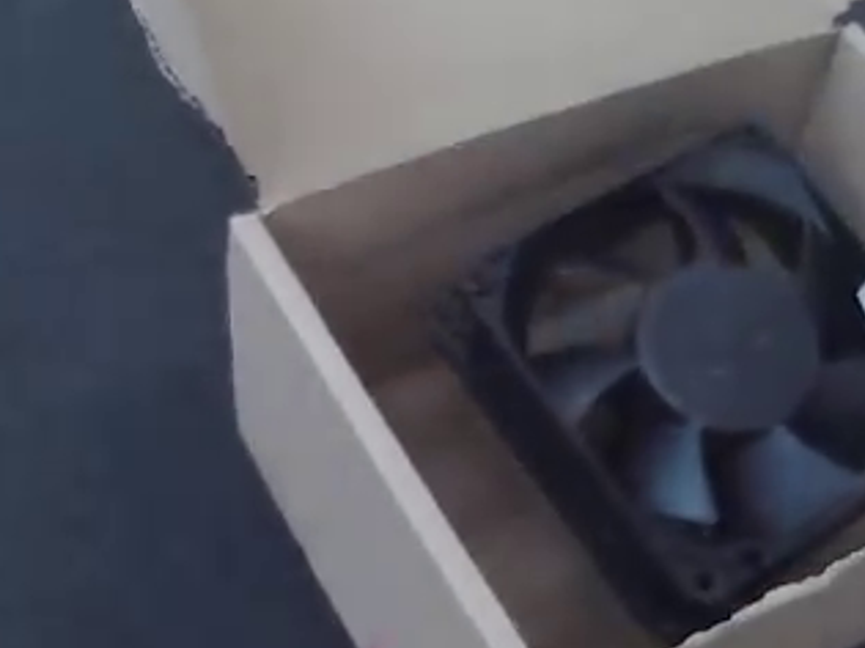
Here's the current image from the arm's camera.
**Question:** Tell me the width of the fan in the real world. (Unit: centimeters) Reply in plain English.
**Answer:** Somewhere near 9.6 centimeters.

